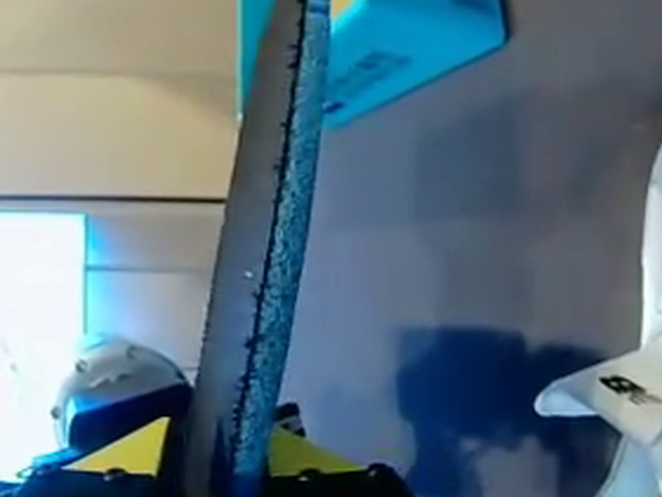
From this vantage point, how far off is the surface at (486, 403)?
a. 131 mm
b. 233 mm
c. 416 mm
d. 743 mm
c. 416 mm
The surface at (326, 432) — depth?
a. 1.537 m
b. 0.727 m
b. 0.727 m
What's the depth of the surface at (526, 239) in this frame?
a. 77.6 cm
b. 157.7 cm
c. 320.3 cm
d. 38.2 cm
d. 38.2 cm
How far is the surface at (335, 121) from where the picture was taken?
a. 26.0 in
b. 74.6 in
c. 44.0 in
a. 26.0 in
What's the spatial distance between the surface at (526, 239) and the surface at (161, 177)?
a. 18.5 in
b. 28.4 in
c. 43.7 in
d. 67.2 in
d. 67.2 in
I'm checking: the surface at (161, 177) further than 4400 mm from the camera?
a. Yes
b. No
b. No
